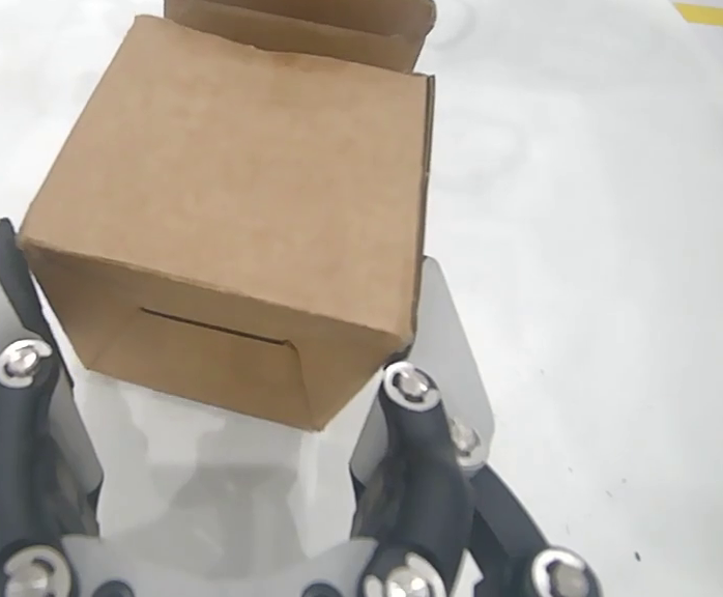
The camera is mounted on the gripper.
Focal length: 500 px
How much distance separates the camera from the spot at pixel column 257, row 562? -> 5.6 inches
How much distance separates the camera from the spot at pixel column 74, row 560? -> 2.2 inches
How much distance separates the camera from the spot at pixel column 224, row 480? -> 5.9 inches
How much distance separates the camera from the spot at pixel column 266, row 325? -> 3.8 inches
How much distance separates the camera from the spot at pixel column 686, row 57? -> 13.7 inches
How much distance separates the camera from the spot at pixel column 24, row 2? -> 9.1 inches
